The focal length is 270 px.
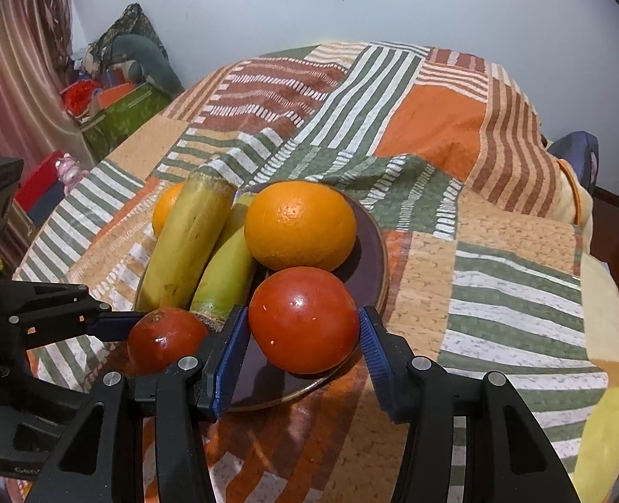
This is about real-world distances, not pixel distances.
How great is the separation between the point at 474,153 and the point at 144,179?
1.407 ft

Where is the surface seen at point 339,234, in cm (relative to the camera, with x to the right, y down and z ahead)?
(1.6, -0.9, 14.3)

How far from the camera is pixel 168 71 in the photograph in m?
1.043

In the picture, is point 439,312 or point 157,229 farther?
point 157,229

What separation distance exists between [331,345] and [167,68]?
1593mm

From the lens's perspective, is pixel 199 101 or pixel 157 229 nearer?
pixel 157 229

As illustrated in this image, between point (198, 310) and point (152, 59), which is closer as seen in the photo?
point (198, 310)

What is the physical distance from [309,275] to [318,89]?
34.1 centimetres

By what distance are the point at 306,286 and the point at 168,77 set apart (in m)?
1.564

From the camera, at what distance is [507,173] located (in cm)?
21.8

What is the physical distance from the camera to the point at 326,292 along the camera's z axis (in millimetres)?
106

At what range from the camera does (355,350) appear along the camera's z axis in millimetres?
133

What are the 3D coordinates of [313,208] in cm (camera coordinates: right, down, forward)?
(0.2, -2.3, 13.9)

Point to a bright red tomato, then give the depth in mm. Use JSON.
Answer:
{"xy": [304, 325], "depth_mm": 99}

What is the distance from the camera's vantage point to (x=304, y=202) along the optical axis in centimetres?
14.0

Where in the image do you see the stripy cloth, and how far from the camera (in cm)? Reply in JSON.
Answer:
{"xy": [503, 307], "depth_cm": 13.3}

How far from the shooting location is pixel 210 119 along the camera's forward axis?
1.151 ft

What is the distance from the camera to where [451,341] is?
129mm

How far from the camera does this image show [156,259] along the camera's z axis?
0.500 ft
